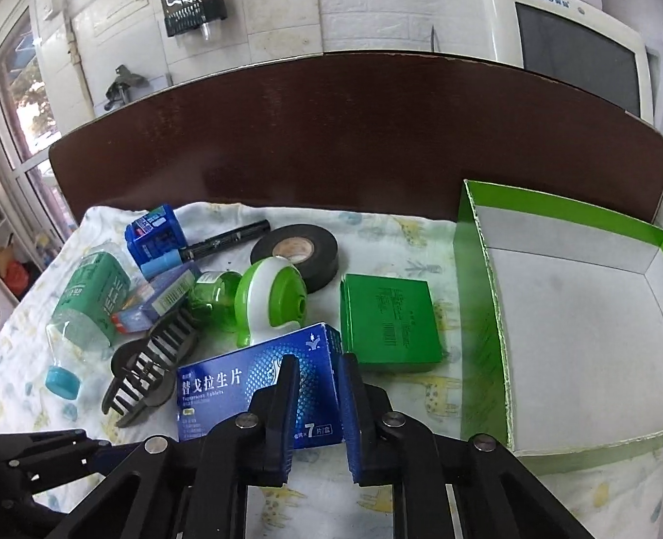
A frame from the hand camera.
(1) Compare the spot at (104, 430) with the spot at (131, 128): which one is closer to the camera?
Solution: Looks like the spot at (104, 430).
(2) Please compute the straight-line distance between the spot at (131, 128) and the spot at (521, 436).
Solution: Just about 45.8 cm.
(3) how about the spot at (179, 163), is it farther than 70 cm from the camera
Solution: no
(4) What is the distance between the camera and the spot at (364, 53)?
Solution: The depth is 18.0 cm.
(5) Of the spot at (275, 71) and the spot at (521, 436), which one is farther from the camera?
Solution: It's the spot at (275, 71).
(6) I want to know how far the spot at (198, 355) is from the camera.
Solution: It's roughly 19.6 cm from the lens.
